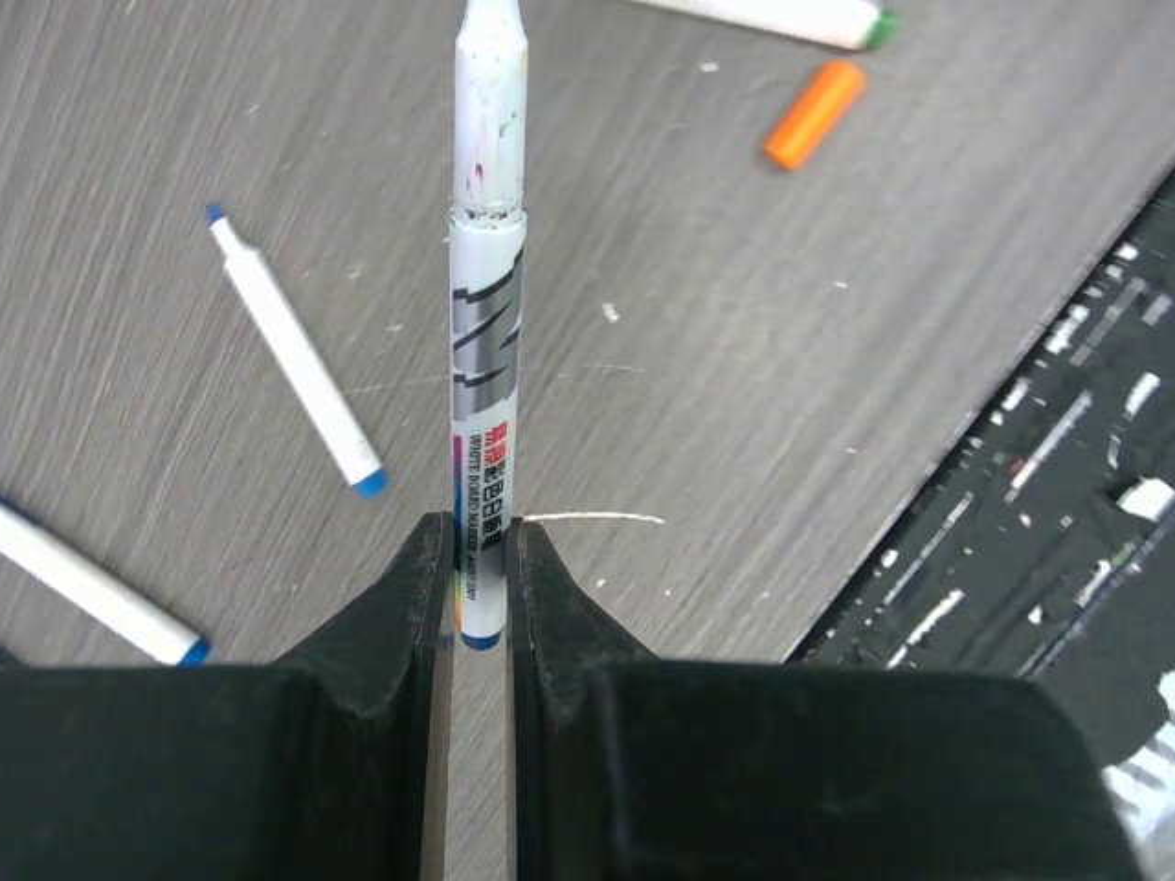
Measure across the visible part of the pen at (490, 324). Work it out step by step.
Real size ≈ 1.0 cm
Edge pixels: (449, 323), (522, 326)
Apparent size = √((522 − 449)² + (326 − 323)²) = 73 px
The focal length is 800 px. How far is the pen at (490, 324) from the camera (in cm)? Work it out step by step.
Distance from the camera = focal length × real size / apparent size = 800 × 1.0 / 73 = 11.0 cm
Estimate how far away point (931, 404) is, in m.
0.248
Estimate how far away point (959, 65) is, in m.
0.227
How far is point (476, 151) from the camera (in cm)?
9.3
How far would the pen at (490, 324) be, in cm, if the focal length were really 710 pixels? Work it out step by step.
Distance from the camera = focal length × real size / apparent size = 710 × 1.0 / 73 = 9.7 cm
